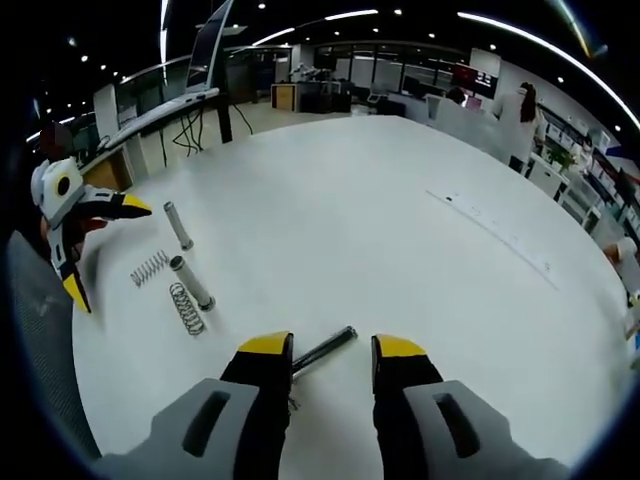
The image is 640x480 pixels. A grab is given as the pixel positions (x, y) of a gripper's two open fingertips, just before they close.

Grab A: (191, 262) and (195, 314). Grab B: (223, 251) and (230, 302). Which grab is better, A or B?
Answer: A

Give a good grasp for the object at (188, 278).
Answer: [[178, 299], [209, 273]]

